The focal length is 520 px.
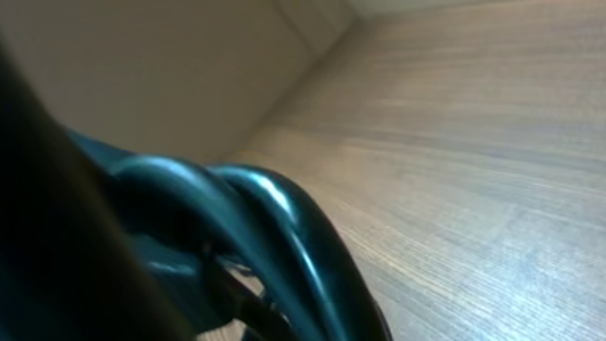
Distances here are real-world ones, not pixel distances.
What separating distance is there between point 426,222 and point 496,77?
19.8 cm

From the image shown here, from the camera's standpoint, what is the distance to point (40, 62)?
2.670 feet

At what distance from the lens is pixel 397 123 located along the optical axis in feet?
2.026

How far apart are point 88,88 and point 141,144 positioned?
114 millimetres

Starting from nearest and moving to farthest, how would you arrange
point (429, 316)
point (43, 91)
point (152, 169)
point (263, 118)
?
1. point (152, 169)
2. point (429, 316)
3. point (43, 91)
4. point (263, 118)

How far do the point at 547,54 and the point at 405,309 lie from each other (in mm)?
307

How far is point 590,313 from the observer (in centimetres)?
29.9

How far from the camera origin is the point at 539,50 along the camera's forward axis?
524 mm

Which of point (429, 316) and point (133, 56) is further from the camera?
point (133, 56)

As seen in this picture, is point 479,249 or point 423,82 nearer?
point 479,249

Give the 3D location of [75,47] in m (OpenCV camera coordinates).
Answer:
(-0.336, -0.185, 0.826)

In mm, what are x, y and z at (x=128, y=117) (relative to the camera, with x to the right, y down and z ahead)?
(-274, -85, 868)

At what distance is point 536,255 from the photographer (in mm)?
355

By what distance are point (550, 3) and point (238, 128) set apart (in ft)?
1.821

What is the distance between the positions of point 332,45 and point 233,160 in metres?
0.284

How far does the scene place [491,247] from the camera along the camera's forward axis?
1.274 ft

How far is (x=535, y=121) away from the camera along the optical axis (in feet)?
1.487

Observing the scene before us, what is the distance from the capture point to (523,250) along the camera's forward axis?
1.199 ft

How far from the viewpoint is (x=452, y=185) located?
473 millimetres

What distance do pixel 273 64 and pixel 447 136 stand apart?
0.480 meters

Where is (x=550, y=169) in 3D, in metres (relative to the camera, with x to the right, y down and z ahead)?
(0.203, -0.001, 0.400)

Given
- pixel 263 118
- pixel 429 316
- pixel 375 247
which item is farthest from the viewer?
pixel 263 118

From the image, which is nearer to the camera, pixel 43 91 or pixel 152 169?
pixel 152 169
